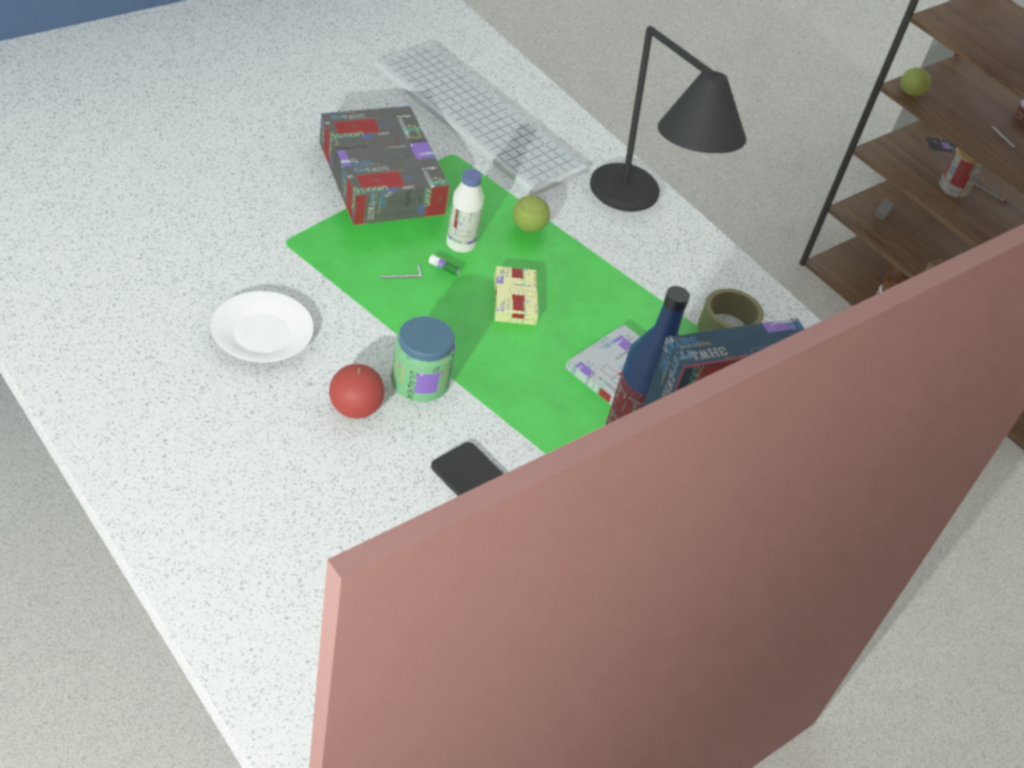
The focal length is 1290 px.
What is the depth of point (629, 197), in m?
2.192
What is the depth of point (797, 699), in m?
2.244
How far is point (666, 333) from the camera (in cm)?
164.0
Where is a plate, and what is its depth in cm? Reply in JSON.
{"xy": [262, 326], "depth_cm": 187.4}
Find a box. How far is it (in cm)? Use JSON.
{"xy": [383, 165], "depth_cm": 207.6}
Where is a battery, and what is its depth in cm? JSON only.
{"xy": [445, 265], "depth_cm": 201.2}
